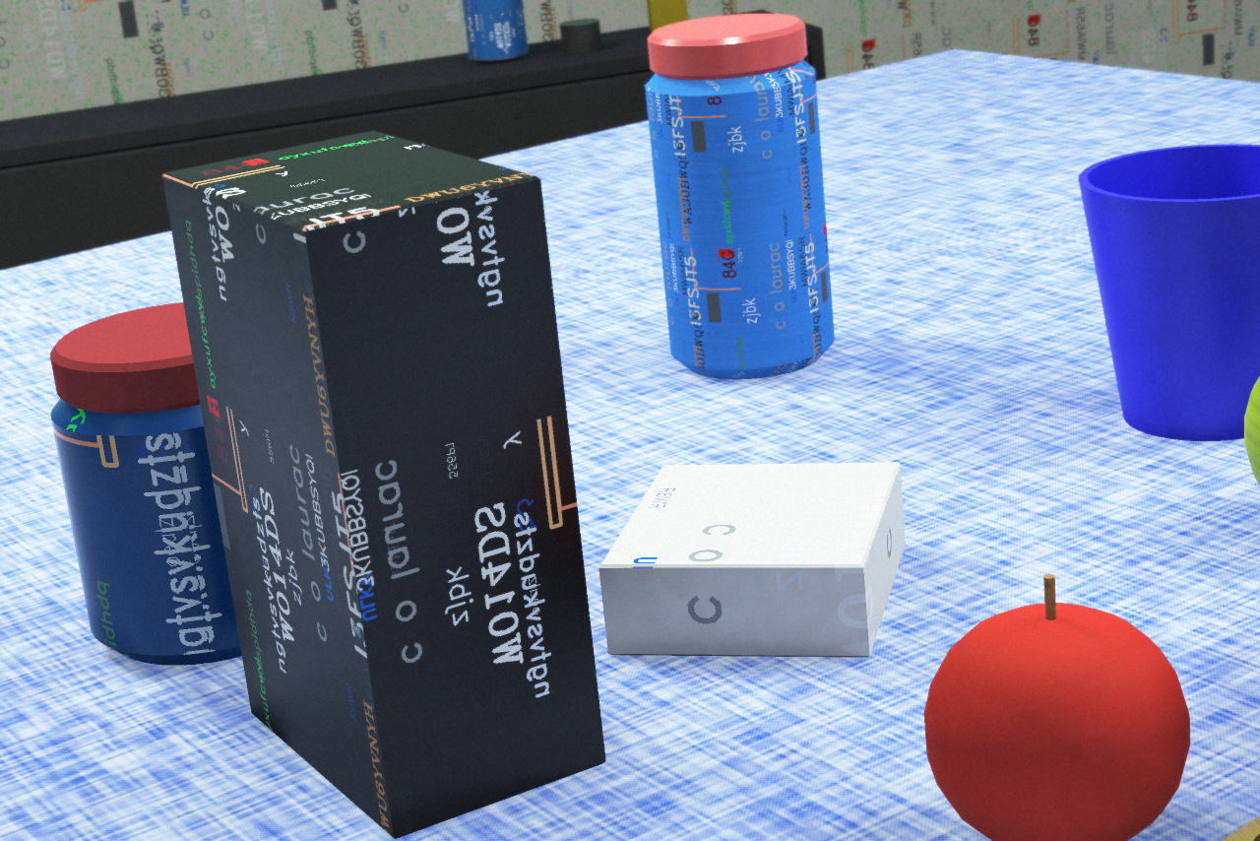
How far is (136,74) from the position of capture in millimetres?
3660

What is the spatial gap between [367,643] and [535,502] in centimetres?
5.4

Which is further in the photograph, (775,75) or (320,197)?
(775,75)

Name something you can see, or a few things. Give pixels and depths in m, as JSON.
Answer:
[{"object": "jar", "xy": [739, 195], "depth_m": 0.853}]

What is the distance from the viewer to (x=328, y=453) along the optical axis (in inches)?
20.86

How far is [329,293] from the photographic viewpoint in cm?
51.5

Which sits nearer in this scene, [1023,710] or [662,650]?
[1023,710]

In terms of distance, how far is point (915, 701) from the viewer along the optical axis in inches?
23.68

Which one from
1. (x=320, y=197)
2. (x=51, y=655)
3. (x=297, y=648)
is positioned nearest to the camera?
(x=320, y=197)

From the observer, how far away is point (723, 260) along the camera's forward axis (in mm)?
862

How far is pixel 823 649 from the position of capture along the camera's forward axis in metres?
0.632

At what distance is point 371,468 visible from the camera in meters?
0.530

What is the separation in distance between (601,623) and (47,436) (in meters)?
0.325

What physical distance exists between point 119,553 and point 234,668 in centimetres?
4.7

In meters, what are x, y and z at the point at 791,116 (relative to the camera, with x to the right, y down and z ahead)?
(0.061, -0.114, 0.852)

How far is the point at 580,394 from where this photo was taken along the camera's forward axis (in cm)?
88.5

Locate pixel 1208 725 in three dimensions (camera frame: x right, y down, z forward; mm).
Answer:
(146, 77, 573)

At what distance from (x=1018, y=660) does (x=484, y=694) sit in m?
0.137
